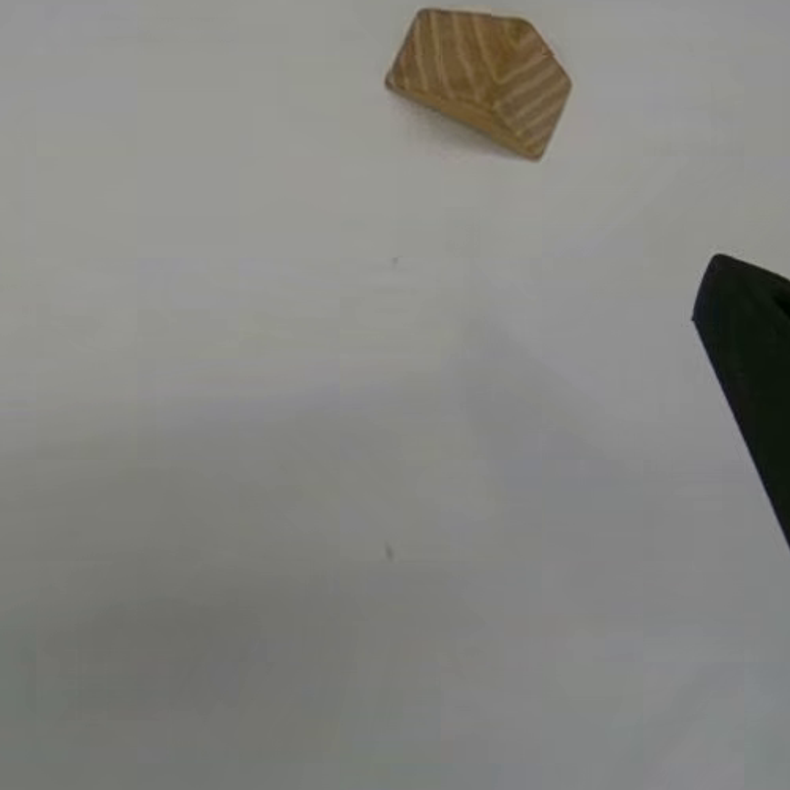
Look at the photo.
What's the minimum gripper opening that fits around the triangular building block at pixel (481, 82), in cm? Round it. The width across the triangular building block at pixel (481, 82) works out to 3 cm.
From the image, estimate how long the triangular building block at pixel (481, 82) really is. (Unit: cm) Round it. The actual length of the triangular building block at pixel (481, 82) is close to 5 cm.
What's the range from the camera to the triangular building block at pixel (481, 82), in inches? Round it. The triangular building block at pixel (481, 82) is at a depth of 10 in.
